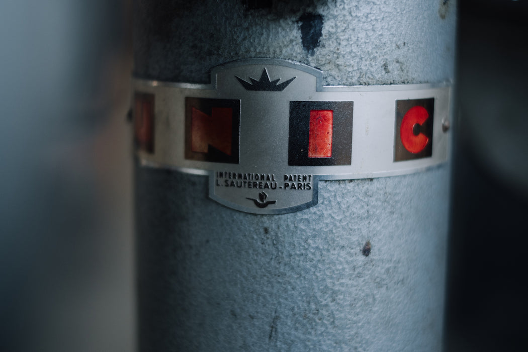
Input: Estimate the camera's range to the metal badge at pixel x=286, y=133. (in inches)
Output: 7.5 inches.
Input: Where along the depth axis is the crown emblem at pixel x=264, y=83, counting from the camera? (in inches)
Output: 7.5 inches.
